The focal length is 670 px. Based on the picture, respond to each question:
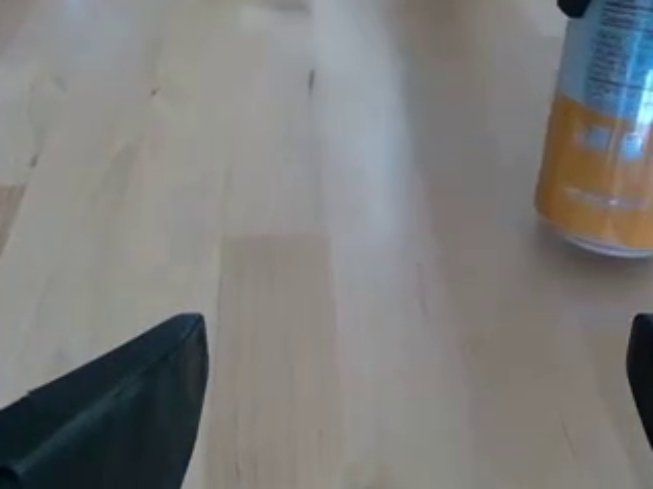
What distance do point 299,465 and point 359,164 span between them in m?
0.157

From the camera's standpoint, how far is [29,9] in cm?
44.9

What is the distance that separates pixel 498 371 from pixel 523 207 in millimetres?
92

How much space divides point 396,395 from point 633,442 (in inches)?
3.21

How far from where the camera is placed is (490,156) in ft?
1.077

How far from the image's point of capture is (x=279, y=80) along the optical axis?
380mm

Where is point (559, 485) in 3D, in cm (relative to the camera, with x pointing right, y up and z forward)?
(7.5, -7.7, 20.9)

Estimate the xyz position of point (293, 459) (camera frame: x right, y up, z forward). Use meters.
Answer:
(-0.010, -0.070, 0.220)

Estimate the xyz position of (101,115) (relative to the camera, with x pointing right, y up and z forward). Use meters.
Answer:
(-0.118, 0.068, 0.359)

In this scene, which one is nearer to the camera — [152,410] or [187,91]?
[152,410]

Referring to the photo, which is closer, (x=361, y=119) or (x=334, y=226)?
(x=334, y=226)

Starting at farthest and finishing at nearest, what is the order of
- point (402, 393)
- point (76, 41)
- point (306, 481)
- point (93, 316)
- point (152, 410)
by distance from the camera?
point (76, 41), point (93, 316), point (402, 393), point (306, 481), point (152, 410)

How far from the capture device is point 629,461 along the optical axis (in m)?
0.214

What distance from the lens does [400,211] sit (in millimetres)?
302

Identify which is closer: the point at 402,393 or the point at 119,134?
the point at 402,393

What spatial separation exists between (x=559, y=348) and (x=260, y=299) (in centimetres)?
11.7

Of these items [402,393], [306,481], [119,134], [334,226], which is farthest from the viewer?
[119,134]

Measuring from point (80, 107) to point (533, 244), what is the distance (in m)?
0.247

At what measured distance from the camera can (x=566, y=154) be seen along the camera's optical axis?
0.251 m

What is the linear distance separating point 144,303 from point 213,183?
76mm

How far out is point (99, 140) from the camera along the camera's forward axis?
0.345 meters

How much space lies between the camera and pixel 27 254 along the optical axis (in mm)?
289

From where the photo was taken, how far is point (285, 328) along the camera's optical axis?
25.7cm
